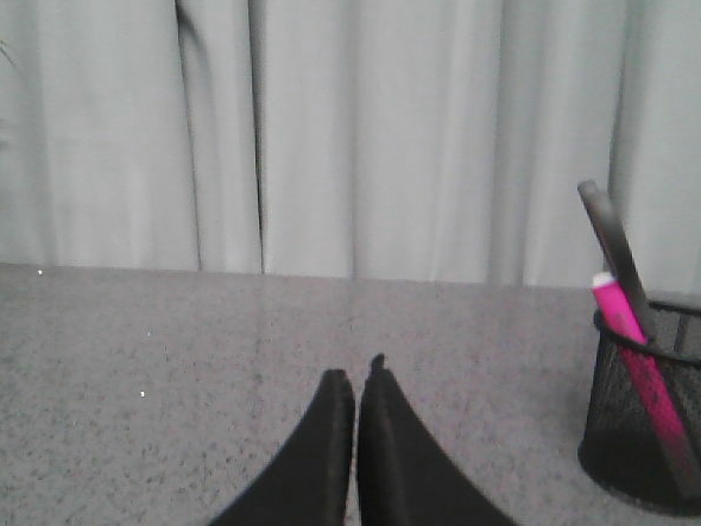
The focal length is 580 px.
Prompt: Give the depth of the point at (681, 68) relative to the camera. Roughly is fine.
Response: 24 in

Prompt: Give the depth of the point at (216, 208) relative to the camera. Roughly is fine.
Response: 26 in

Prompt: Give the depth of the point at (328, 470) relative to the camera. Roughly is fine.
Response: 3 in

